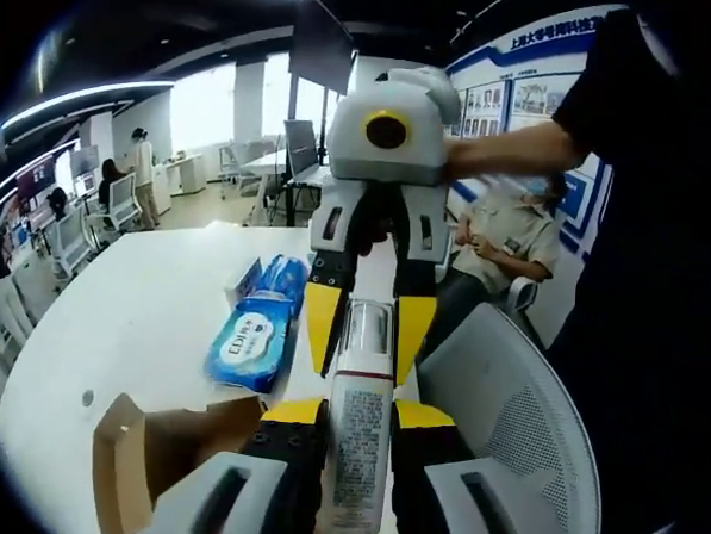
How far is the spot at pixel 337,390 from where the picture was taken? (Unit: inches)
4.0
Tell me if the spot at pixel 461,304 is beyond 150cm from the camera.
no
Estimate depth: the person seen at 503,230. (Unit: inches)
39.6
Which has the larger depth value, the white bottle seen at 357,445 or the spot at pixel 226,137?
spot at pixel 226,137
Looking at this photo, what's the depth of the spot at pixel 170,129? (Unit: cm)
309.5
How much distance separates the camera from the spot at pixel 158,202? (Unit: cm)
270.3
